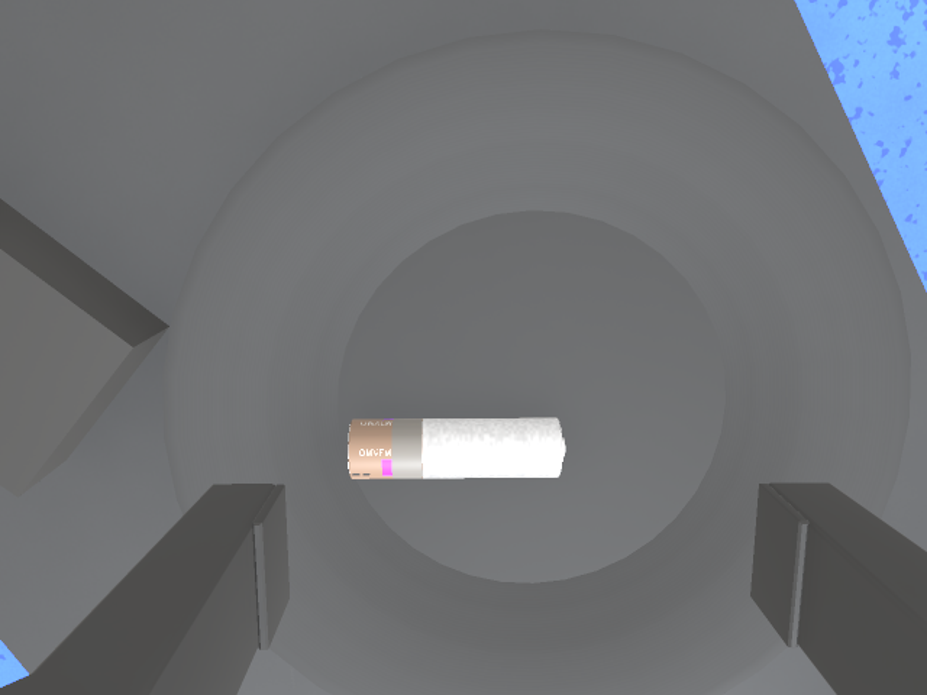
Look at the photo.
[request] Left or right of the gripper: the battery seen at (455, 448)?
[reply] left
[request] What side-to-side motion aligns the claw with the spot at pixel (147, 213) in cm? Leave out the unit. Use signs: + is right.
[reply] -8.3
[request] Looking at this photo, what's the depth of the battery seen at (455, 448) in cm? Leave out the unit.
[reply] 17.9
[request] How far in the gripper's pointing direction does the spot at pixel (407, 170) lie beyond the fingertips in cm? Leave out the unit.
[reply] 6.4
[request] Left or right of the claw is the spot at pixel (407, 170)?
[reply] left
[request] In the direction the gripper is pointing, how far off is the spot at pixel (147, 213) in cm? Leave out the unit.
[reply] 7.5
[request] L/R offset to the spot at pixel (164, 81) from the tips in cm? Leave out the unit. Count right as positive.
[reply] -7.7
